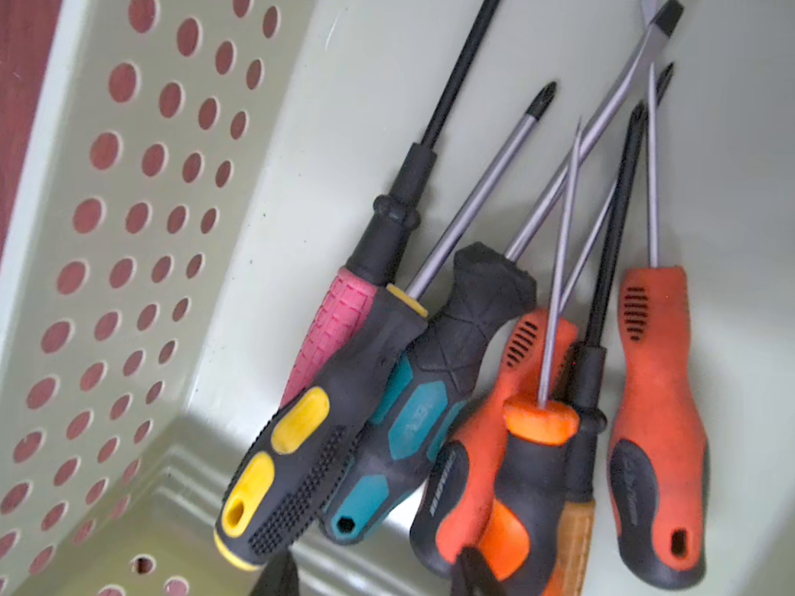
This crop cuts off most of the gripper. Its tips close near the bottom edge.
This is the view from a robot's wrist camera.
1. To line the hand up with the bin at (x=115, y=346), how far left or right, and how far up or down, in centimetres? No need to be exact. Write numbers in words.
eight centimetres left / one centimetre up
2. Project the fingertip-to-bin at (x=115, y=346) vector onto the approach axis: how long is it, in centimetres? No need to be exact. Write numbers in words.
six centimetres
